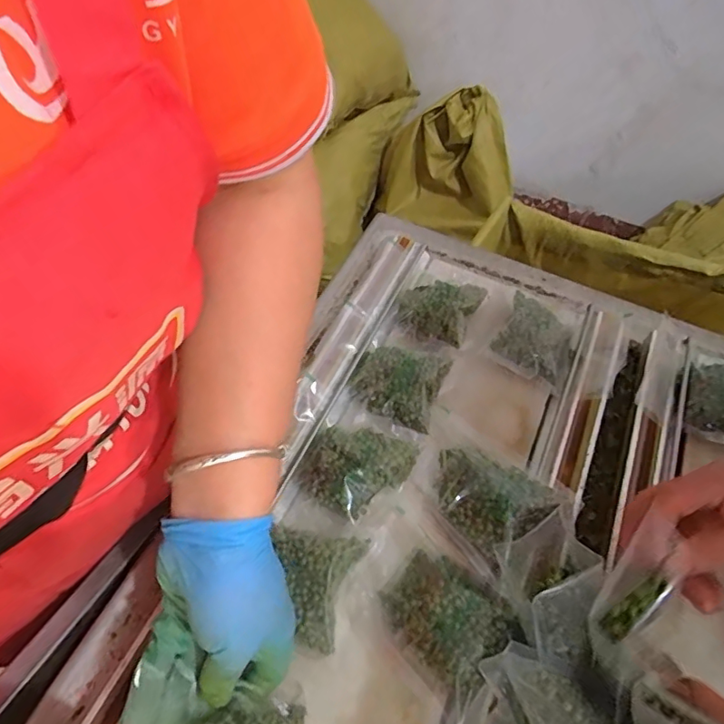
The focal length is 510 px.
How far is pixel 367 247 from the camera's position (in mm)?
609

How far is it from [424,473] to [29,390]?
0.315 metres

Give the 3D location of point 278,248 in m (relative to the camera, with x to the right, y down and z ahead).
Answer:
(-0.047, -0.064, 0.291)

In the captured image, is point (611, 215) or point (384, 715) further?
point (611, 215)

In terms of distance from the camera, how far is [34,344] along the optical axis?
6.48 inches

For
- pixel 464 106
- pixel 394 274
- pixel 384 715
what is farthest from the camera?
pixel 464 106

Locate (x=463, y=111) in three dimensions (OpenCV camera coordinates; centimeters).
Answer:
(21.5, -53.4, 109.5)

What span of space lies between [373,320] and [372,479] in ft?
0.535

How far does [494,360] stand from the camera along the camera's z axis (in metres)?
0.488

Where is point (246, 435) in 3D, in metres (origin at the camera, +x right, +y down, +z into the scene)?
(-0.064, 0.041, 0.283)

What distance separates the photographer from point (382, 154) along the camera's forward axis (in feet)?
4.122

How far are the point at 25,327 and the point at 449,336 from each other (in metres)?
0.378

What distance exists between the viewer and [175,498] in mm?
284

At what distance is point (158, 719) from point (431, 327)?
35.9cm

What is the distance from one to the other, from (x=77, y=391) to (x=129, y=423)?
0.456 feet

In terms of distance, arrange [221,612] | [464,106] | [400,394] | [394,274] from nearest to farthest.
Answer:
[221,612] → [400,394] → [394,274] → [464,106]

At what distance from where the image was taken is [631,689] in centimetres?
30.0

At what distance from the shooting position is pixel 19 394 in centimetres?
17.2

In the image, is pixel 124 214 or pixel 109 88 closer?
pixel 109 88

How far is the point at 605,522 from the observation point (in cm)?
43.8

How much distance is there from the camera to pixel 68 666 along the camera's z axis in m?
0.368

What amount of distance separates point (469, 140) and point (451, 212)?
6.40 inches

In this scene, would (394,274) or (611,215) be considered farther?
(611,215)
